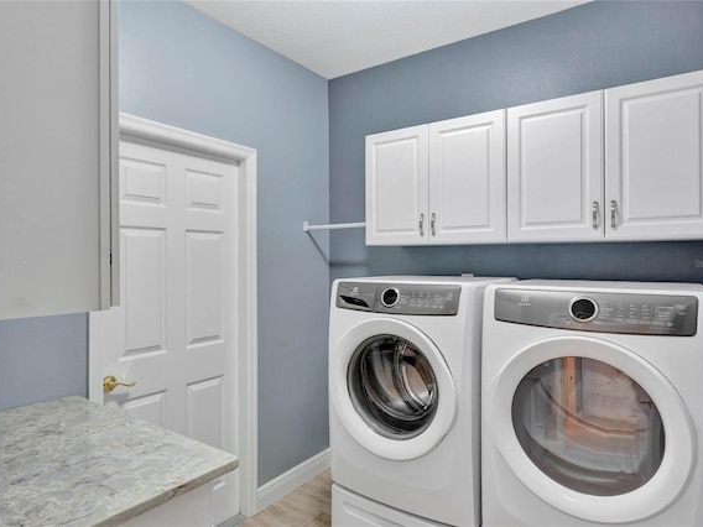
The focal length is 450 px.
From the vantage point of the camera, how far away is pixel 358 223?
9.17 feet

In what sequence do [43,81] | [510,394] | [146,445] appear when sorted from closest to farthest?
[43,81], [146,445], [510,394]

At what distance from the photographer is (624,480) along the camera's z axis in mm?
1478

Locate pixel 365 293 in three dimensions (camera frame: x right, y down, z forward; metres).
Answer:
(0.06, 0.13, 1.98)

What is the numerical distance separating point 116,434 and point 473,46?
244 centimetres

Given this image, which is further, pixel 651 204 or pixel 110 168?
pixel 651 204

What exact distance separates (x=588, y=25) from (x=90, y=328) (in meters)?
2.55

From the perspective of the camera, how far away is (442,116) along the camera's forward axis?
2.58 metres

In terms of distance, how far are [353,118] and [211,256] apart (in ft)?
4.25

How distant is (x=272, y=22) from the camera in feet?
7.43

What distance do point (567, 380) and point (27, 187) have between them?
1.60 meters

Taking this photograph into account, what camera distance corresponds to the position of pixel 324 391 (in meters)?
2.97

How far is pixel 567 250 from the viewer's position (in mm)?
2195

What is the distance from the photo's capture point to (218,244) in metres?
2.35

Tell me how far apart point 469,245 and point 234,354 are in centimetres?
141

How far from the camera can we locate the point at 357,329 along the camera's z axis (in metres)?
1.96

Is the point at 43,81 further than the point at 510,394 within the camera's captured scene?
No

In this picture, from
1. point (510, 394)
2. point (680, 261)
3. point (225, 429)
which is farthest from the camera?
point (225, 429)

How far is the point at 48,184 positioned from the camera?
2.24 feet

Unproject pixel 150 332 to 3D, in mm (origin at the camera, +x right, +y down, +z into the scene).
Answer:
(-919, 314, 2049)

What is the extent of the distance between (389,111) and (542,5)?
953 mm

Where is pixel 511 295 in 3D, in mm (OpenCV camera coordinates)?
(574, 113, 1635)

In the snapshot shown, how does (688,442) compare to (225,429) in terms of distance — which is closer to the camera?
(688,442)
